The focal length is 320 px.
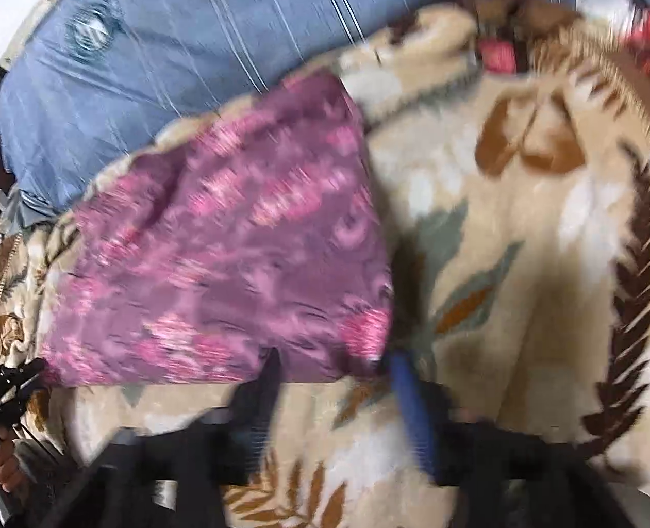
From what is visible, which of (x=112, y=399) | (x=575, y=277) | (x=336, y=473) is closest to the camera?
(x=575, y=277)

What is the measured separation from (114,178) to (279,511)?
1.883ft

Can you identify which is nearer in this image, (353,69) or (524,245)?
(524,245)

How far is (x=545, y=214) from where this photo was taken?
0.151 m

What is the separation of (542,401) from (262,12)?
0.507m

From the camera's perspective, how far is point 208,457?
0.063 meters

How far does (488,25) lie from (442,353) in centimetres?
34.9

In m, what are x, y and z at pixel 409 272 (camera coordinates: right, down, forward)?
(0.052, 0.005, 0.192)

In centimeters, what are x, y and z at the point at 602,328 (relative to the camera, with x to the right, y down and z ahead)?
(15.7, 3.5, 12.6)

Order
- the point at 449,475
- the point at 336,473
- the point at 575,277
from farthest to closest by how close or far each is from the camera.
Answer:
the point at 336,473, the point at 575,277, the point at 449,475

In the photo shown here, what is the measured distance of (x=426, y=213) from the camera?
203 mm

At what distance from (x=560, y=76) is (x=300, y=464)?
409 millimetres

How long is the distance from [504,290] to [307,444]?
14.9cm

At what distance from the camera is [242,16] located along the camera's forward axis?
33.4 cm

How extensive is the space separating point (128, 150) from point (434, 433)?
620mm

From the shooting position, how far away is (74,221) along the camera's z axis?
46.0 cm

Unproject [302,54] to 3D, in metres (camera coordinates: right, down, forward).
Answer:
(-0.031, -0.282, 0.360)

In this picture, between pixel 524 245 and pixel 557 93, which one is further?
pixel 557 93

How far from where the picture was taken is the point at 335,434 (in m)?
0.168

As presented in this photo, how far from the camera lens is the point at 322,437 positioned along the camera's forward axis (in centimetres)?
17.1

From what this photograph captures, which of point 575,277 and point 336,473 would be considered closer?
point 575,277

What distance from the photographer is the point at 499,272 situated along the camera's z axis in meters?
0.165

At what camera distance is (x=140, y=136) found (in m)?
0.460
